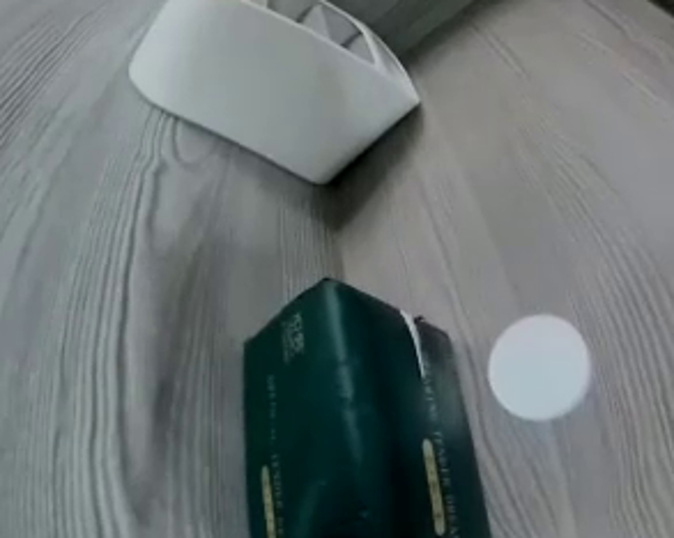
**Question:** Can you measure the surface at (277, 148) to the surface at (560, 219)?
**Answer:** Approximately 193 mm.

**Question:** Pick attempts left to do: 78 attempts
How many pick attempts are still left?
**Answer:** There are 78 attempts left.

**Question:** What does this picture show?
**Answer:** It shows a dark green pack, a white disc and a white divided container on a grey wood-grain surface.

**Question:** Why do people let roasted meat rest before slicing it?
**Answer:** Resting helps the meat hold on to its juices when it is cut.

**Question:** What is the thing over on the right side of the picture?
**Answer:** A flat white disc

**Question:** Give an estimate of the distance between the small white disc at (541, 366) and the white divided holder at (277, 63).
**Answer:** roughly 225 mm

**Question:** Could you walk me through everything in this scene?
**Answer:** A dark green pack with gold markings and pale lettering lies on a grey wood-grain surface, with a round white disc to its right. Near the top is a white container with divided compartments, partly cut off by the edge of the picture.

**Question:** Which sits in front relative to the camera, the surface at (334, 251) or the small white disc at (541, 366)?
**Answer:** The small white disc at (541, 366) is closer.

